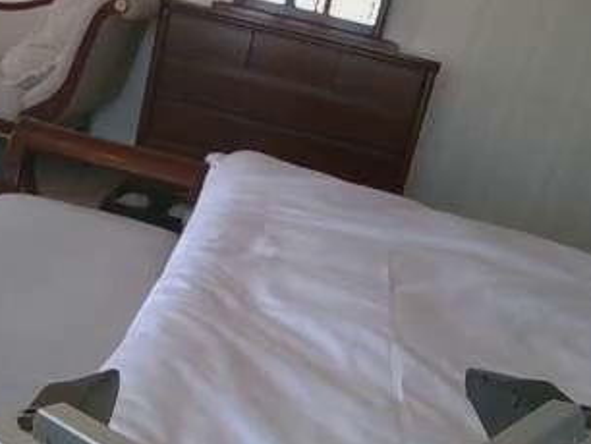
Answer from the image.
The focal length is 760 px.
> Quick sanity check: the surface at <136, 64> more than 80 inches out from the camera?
Yep.
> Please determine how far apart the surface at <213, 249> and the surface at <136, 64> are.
About 250.5 centimeters.
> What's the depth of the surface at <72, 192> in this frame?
About 311.0 centimeters.
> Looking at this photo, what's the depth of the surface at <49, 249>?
About 137.6 centimeters.
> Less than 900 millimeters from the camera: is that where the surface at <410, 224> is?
Nope.
